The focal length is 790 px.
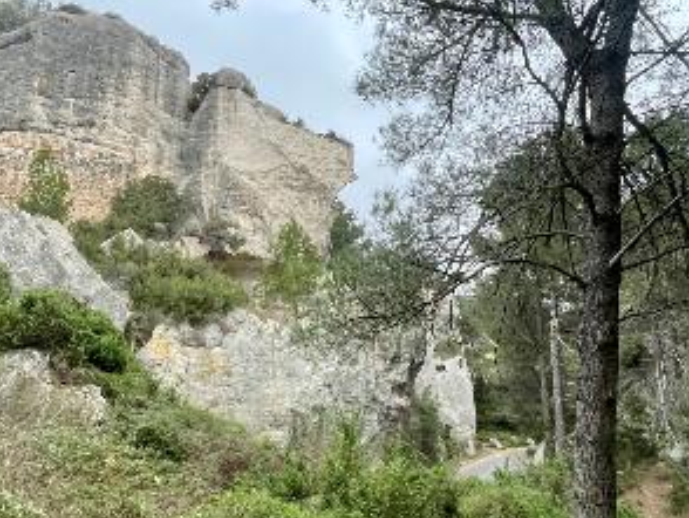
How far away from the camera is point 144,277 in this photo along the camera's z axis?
65.6ft

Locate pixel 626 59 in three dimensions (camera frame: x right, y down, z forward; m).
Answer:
(1.70, -1.19, 4.83)

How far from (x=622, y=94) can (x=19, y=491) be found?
582 cm

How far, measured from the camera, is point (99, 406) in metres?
10.5

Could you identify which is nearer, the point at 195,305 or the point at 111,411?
the point at 111,411

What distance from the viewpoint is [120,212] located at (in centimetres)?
2954

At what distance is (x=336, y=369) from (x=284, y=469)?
6.37 meters

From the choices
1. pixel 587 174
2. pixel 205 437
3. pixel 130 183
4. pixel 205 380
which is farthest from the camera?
pixel 130 183

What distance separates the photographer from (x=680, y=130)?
5.15m

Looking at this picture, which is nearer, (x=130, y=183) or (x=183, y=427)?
(x=183, y=427)

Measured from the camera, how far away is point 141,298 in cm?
1871

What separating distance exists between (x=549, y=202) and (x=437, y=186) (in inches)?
31.3

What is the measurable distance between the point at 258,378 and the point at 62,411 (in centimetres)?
661

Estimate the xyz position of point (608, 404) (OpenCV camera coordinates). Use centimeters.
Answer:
(154, 85, 457)

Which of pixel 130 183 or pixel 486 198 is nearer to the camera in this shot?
pixel 486 198

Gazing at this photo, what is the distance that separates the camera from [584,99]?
15.9ft

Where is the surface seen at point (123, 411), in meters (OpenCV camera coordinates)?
(-3.01, 2.08, 10.67)

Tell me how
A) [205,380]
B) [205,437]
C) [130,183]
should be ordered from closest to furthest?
[205,437] < [205,380] < [130,183]

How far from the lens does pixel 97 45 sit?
31.3m

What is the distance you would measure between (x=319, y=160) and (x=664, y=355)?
2061cm

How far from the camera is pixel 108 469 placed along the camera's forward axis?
838cm

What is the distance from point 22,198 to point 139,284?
10.8 m

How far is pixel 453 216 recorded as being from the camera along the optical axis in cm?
544
